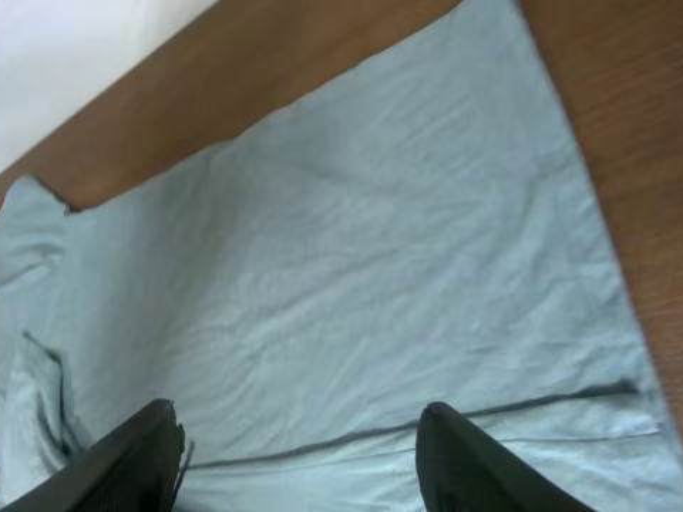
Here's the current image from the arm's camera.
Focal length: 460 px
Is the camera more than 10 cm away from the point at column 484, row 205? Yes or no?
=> yes
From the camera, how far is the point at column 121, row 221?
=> approximately 44.7 cm
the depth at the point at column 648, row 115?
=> approximately 26.8 cm
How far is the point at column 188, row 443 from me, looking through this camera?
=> approximately 38.8 cm
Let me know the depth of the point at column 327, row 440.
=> approximately 33.4 cm
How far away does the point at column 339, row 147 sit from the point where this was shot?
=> approximately 34.7 cm
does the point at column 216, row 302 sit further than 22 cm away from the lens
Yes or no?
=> yes
